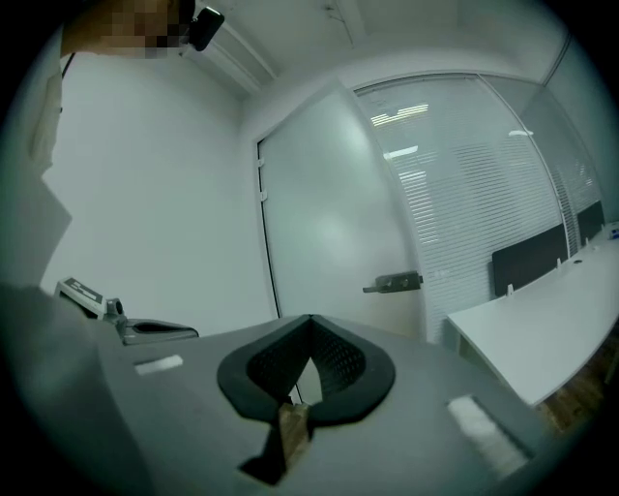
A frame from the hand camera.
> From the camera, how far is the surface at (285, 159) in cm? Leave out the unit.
101.0
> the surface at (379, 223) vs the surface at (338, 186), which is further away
surface at (338, 186)
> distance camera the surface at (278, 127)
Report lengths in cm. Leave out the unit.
107.5
